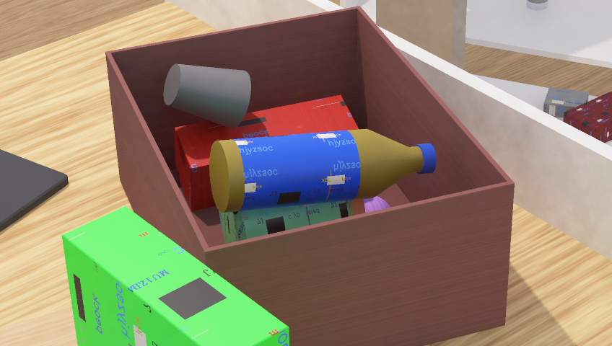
What is the direct line distance between the cup seen at [209, 93] and the bottle seen at [310, 169] (m)? Leave out the unit.
0.23

What is the direct line distance between the spot at pixel [302, 118] and the spot at pixel [356, 35] (m)? Leave out the unit.
0.13

What is the direct line distance between the spot at pixel [286, 321] and the spot at pixel [324, 68] (m)? Leave out the unit.
0.44

What is the direct line distance between the spot at pixel [255, 17] and the spot at pixel [208, 208] (m)? Leave out the unit.
0.38

Figure out whether the bottle seen at [310, 169] or the spot at pixel [324, 68] is nearer the camera.
bottle seen at [310, 169]

Tell me if the cup seen at [209, 93] is beyond 1.2 m from the camera. Reply YES or NO.
YES

From the camera, how far is the spot at pixel [208, 208] (m)? Leave out the unit.
1.60

